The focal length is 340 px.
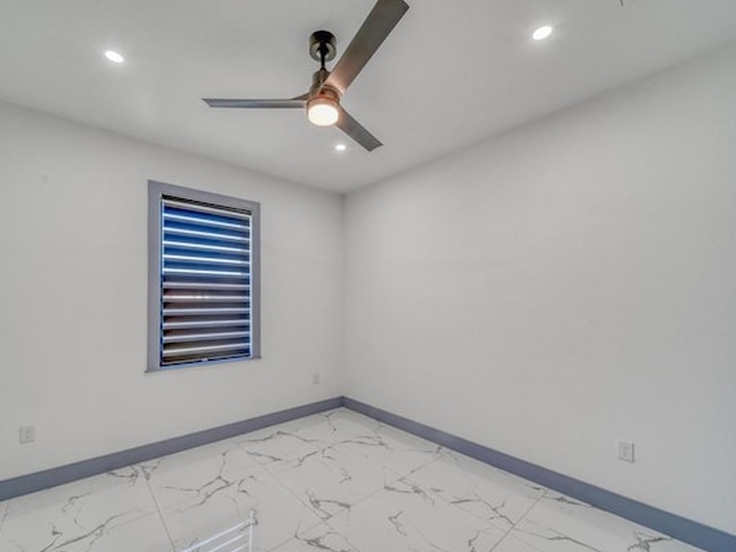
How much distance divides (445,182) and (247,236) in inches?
80.1

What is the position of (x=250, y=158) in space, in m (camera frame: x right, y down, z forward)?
(-1.14, -1.12, 3.16)

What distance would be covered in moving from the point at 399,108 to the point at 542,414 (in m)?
2.46

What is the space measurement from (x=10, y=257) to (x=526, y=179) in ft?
12.4

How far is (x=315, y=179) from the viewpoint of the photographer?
148 inches

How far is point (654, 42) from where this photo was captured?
198 cm

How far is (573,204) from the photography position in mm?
2527

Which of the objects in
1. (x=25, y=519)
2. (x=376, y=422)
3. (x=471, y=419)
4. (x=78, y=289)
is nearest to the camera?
(x=25, y=519)

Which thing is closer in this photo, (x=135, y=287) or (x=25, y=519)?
(x=25, y=519)

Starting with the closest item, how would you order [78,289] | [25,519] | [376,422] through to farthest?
[25,519] < [78,289] < [376,422]

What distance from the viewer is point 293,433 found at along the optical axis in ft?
10.8

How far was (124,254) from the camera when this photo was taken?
2597 mm

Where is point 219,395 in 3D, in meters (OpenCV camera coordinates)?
(-1.44, 1.15, 3.11)

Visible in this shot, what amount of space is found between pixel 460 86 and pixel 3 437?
12.6 ft

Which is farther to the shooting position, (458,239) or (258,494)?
(458,239)

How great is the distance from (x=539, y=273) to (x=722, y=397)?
113 centimetres

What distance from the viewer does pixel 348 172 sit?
3.61 m

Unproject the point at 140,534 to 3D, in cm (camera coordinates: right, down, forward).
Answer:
(-131, 148, 180)

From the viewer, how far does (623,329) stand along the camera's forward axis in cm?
229

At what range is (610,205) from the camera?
237cm

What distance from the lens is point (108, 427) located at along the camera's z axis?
97.0 inches

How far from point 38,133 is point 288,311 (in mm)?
2526

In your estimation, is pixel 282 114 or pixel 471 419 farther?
pixel 471 419
